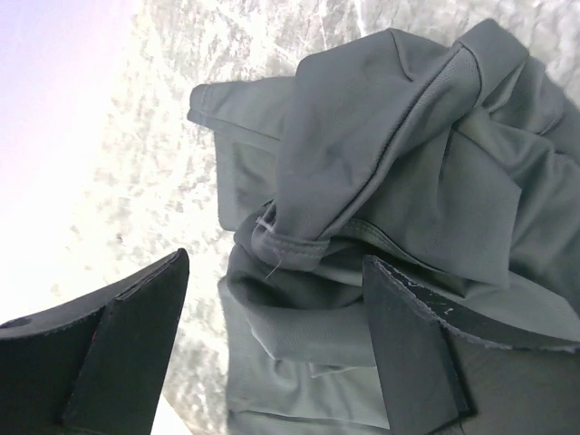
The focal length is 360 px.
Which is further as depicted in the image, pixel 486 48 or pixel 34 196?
pixel 34 196

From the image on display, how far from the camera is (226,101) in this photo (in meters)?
0.301

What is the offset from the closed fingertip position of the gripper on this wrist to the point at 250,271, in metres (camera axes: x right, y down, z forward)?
(-0.012, 0.006, 0.013)

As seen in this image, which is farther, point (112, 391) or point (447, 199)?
point (447, 199)

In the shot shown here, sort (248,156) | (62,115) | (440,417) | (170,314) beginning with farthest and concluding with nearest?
1. (62,115)
2. (248,156)
3. (170,314)
4. (440,417)

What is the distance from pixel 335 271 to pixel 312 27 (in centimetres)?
20.5

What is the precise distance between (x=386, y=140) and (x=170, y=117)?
263 mm

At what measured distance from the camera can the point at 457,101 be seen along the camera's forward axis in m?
0.152

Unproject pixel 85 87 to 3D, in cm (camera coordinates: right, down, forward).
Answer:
(-22.5, -14.6, 38.8)

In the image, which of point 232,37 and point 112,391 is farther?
point 232,37

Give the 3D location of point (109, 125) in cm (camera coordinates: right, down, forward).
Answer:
(-19.3, -10.1, 37.8)

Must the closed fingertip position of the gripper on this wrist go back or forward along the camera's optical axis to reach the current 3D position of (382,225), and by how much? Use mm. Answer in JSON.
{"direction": "forward", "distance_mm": 37}

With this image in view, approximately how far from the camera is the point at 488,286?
0.638 ft

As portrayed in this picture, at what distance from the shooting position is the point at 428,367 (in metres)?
0.080

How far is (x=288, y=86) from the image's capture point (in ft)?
0.944

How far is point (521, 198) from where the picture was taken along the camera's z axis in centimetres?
19.6

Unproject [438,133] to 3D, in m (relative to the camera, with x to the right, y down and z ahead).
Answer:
(0.072, -0.041, 0.169)

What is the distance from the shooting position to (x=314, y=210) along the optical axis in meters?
0.134

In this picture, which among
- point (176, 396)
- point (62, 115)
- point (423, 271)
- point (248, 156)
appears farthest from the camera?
point (62, 115)

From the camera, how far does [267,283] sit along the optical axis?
166mm

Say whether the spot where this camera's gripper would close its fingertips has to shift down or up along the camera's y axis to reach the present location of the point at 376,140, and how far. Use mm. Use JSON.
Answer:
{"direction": "up", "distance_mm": 49}

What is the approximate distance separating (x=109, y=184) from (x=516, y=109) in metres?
0.368

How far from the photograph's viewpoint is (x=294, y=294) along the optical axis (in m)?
0.174

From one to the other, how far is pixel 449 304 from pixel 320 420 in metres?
0.227

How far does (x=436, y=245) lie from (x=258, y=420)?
22.3cm

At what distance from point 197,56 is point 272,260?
26.6cm

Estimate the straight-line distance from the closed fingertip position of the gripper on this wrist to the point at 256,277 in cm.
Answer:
1.9
